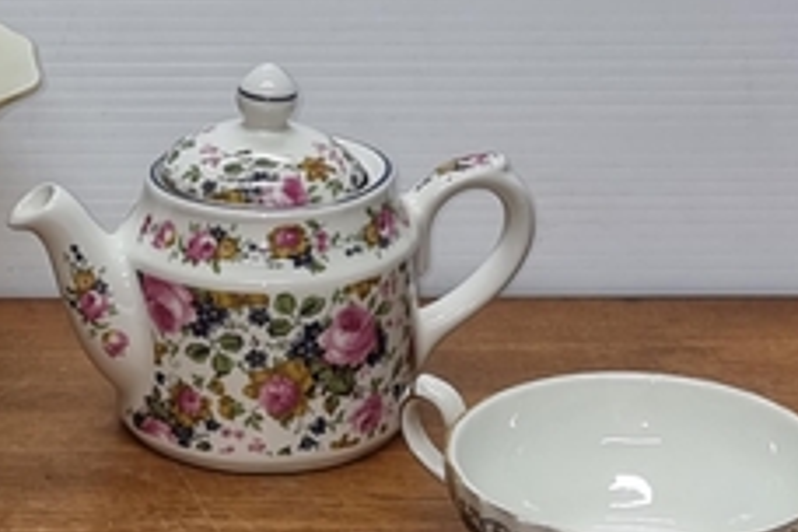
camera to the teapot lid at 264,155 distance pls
~111.8 cm

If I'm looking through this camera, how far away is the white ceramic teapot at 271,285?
~110.6 cm

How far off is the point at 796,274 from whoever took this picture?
~126.9 cm

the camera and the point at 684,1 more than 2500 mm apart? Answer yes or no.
no

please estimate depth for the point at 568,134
~124.7 cm

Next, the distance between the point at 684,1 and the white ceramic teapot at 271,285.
~21.3 cm

